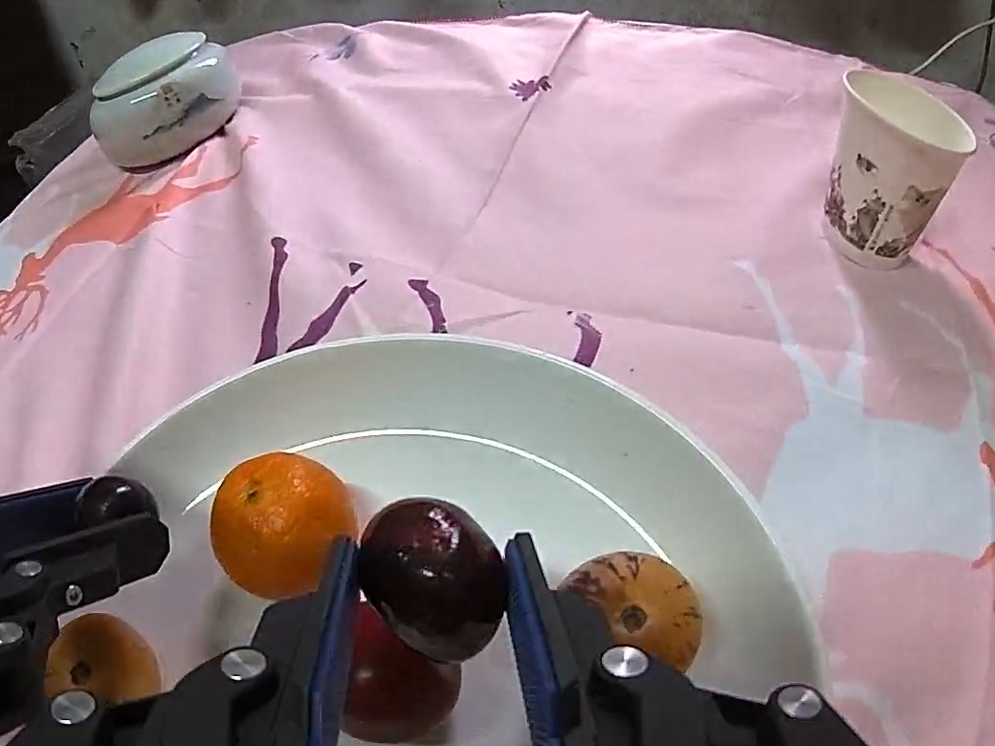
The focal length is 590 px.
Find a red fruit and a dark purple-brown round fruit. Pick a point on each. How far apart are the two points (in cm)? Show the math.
Red fruit: pixel (404, 691), depth ~ 13.0 cm
Dark purple-brown round fruit: pixel (431, 566), depth ~ 11.5 cm
Difference in the image plane ~ 3.7 cm
Depth difference = 13.0 - 11.5 = 1.5 cm
Total distance = sqrt(difference in the image plane**2 + depth difference**2) = sqrt(3.7**2 + 1.5**2) = 4.0 cm
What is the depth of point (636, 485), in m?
0.169
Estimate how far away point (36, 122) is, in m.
0.770
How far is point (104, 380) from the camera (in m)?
0.267
